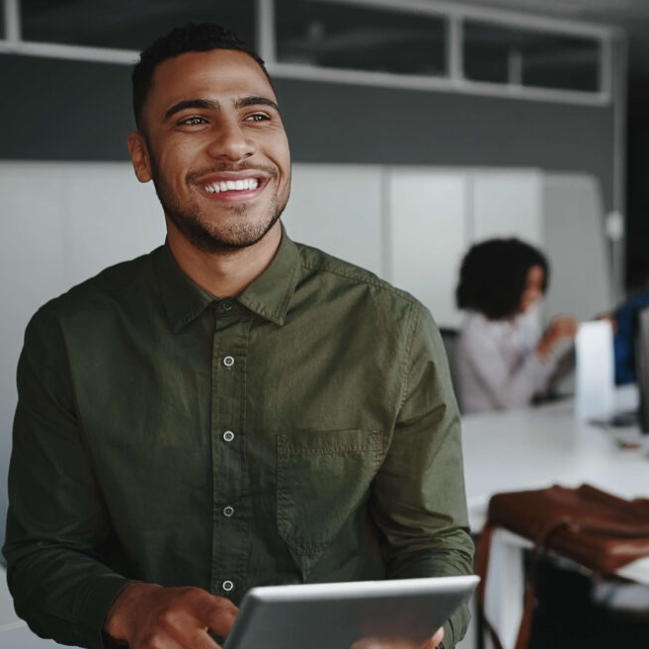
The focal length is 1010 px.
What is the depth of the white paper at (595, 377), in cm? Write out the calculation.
Edge pixels: (595, 320), (594, 421)
Real size ≈ 35.9 cm
Apparent size = √((595 − 594)² + (421 − 320)²) = 101 px
Depth = focal length × real size / apparent size = 1010 × 35.9 / 101 = 359.0 cm
